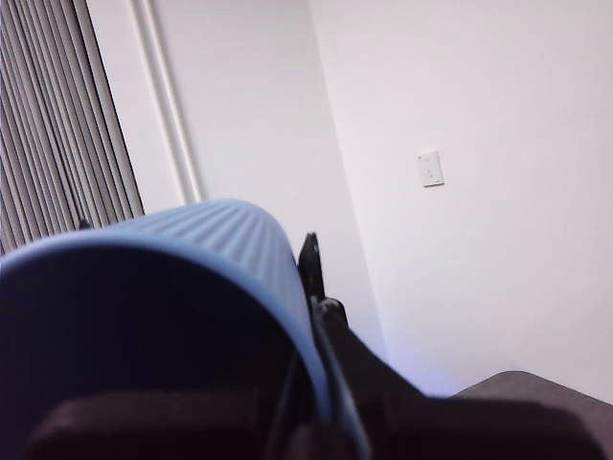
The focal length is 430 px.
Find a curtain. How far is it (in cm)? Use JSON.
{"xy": [48, 124], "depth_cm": 132.5}
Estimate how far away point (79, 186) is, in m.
1.381
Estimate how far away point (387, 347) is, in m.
1.485
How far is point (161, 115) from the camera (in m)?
1.244
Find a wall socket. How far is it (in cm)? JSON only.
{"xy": [431, 168], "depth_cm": 108.1}
